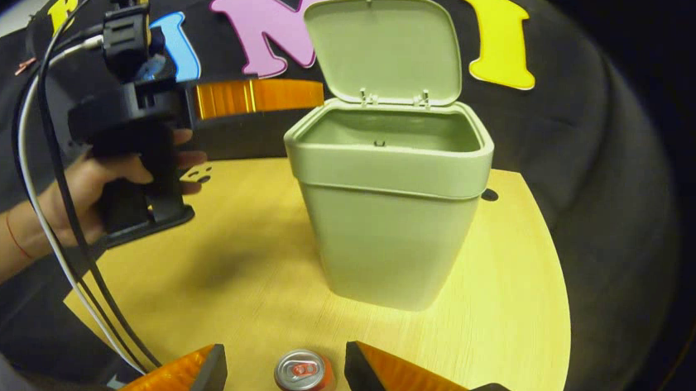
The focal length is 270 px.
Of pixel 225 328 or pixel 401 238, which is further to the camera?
pixel 225 328

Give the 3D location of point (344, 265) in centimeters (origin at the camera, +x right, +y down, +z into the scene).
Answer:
(-0.2, 9.6, 31.4)

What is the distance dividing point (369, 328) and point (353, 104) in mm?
357

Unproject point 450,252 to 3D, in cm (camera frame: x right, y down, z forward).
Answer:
(10.6, 5.9, 25.0)

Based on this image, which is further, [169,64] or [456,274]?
[169,64]

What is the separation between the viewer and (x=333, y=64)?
344 millimetres

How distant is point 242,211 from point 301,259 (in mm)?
234

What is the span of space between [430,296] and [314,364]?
177 millimetres

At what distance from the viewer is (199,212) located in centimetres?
60.4

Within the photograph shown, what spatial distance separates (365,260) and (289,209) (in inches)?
12.48

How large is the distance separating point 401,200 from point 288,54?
0.500 meters

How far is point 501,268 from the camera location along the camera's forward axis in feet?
1.299

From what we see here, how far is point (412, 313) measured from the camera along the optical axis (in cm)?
33.3

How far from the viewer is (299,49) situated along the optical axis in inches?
20.11

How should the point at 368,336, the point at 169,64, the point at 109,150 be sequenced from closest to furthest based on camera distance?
1. the point at 109,150
2. the point at 368,336
3. the point at 169,64

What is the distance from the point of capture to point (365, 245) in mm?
279

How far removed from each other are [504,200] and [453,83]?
38.7cm

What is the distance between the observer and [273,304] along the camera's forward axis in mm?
359

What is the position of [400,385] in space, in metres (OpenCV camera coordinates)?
(0.029, 0.087, 0.084)

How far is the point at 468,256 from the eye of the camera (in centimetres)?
42.7

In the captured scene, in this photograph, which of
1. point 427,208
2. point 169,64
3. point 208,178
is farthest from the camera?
point 208,178

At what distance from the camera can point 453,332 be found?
0.984 ft

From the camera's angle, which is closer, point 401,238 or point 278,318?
point 401,238
